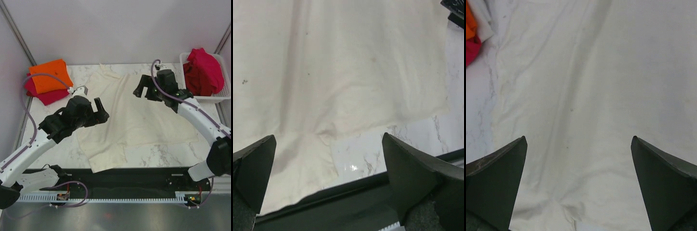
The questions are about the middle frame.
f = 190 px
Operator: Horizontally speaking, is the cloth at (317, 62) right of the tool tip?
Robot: Nope
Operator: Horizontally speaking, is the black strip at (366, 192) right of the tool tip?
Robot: Yep
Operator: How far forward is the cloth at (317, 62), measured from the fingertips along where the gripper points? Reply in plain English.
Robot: In the gripper's forward direction, the gap from the tips to the cloth at (317, 62) measures 0.241 meters.
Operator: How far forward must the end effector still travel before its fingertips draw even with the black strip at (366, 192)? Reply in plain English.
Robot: The fingertips would draw even with the black strip at (366, 192) after a forward move of 0.064 meters.
